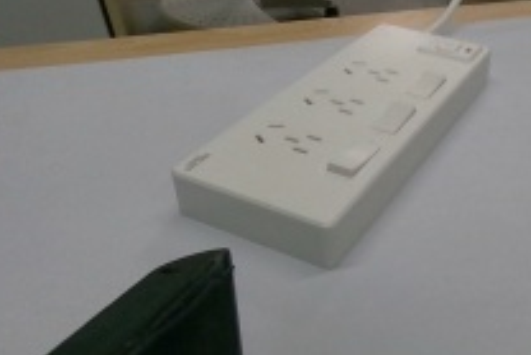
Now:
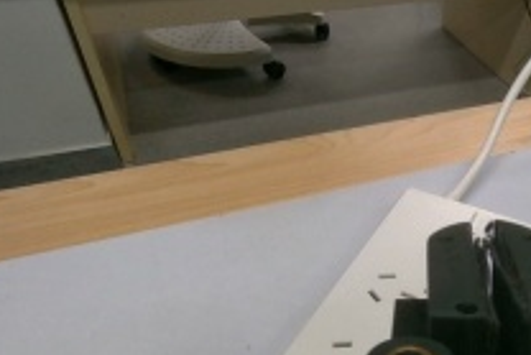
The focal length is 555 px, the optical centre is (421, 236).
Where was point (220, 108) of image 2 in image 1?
hidden
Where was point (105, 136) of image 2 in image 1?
hidden
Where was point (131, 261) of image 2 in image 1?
[167, 69]
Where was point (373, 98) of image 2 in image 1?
hidden
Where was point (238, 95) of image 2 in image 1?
hidden
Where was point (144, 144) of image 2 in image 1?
hidden
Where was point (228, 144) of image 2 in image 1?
hidden
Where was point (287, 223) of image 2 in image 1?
[287, 54]
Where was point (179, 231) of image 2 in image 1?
[204, 55]
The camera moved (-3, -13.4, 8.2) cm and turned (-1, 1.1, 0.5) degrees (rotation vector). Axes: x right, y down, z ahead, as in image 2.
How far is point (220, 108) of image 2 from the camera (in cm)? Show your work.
In image 1: hidden, so can't triangulate
Estimated depth ≈ 153.4 cm
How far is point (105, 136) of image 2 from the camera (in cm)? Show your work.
In image 1: hidden, so can't triangulate
Estimated depth ≈ 127.6 cm
